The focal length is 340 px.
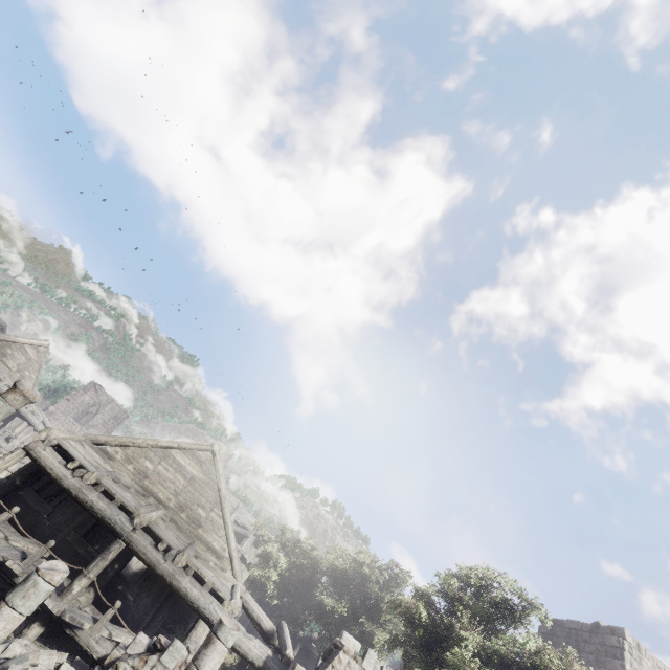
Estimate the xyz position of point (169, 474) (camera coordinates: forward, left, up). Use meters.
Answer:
(14.20, 7.03, -5.93)

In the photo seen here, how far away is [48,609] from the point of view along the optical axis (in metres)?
9.12

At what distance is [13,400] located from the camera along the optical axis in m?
7.48

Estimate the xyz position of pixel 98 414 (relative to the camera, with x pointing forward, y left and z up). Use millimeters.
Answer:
(39219, 27637, -9253)

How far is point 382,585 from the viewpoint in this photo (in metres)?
21.6

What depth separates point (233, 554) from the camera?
13.4m

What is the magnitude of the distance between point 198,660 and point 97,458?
9807 millimetres

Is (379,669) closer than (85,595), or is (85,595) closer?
(379,669)

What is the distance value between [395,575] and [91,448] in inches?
799

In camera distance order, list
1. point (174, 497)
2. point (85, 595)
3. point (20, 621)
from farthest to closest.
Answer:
1. point (174, 497)
2. point (85, 595)
3. point (20, 621)

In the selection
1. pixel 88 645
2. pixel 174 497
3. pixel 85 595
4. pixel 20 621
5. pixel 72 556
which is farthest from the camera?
pixel 174 497

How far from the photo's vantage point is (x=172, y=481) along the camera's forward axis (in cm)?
1412

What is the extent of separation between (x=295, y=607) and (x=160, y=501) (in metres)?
15.2

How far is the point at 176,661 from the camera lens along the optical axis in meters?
8.11

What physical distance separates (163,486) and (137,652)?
6.29 metres

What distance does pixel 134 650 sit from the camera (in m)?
8.27

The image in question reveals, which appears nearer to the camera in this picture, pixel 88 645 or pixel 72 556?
pixel 88 645

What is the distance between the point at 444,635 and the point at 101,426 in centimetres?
4129

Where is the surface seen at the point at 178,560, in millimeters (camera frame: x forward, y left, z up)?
(10969, 5124, -7387)

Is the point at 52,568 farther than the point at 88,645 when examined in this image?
No

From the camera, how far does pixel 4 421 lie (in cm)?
2662

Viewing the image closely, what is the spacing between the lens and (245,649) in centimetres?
1030

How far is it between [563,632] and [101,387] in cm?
4709
